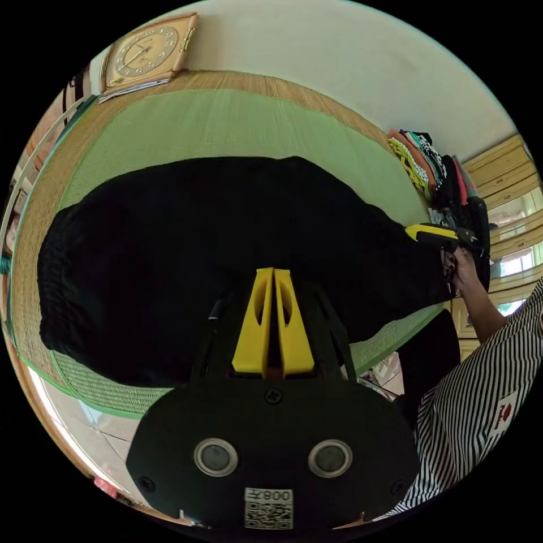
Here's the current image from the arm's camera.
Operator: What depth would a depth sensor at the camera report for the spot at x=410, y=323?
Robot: Approximately 34.0 cm
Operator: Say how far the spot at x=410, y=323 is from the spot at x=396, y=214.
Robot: Approximately 35.4 cm
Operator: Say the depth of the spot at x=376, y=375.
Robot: Approximately 110.9 cm
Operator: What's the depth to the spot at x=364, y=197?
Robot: Approximately 36.6 cm
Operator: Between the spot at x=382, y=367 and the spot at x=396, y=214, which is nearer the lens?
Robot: The spot at x=396, y=214
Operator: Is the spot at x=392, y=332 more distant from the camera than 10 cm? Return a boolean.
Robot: True
